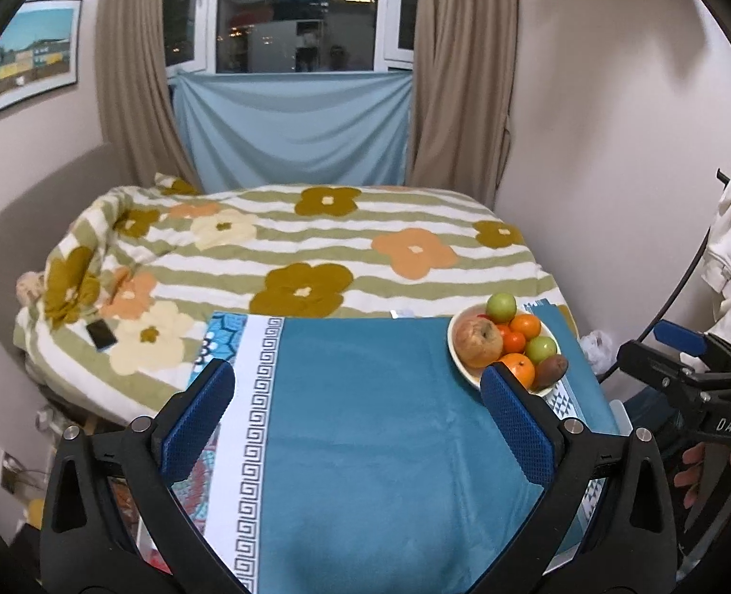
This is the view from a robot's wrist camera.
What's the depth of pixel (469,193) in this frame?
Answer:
The distance between the lens and pixel (469,193) is 1.56 m.
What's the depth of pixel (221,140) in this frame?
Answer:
The distance between the lens and pixel (221,140) is 1.29 m.
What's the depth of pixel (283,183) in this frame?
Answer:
The distance between the lens and pixel (283,183) is 1.52 m.
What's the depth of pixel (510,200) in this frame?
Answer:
The distance between the lens and pixel (510,200) is 1.33 m.
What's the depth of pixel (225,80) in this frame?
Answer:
The distance between the lens and pixel (225,80) is 1.08 m.
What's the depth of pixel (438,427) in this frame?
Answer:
The distance between the lens and pixel (438,427) is 0.35 m.
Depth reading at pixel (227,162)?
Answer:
From the look of it, pixel (227,162) is 1.38 m from the camera.
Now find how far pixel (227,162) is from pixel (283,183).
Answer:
Straight-line distance, pixel (283,183) to pixel (227,162): 0.35 m.
